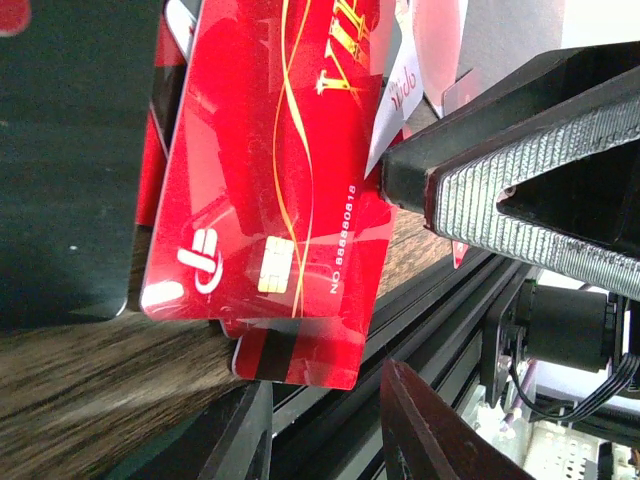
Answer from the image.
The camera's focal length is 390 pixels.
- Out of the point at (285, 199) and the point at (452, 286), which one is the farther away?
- the point at (452, 286)
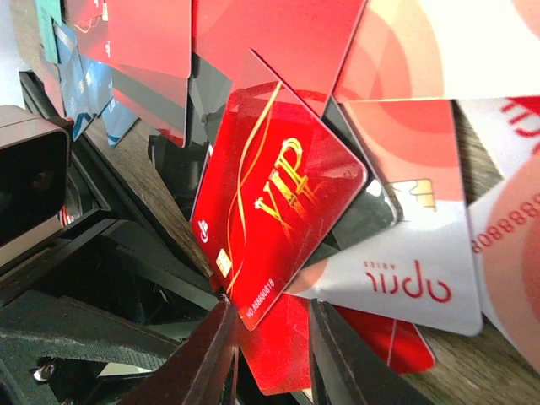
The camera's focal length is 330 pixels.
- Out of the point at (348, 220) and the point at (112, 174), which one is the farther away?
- the point at (112, 174)
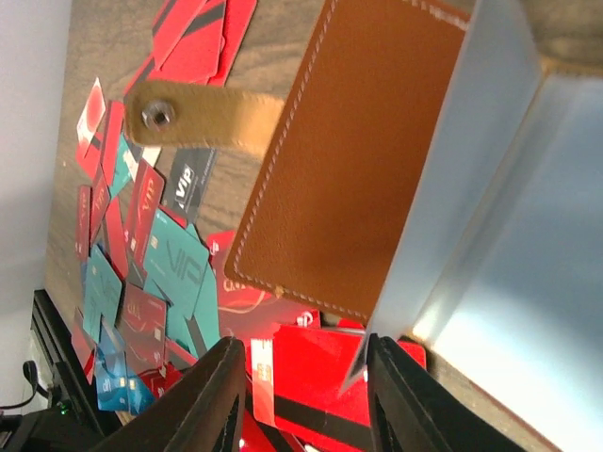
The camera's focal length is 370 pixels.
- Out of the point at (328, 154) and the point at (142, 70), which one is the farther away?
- the point at (142, 70)
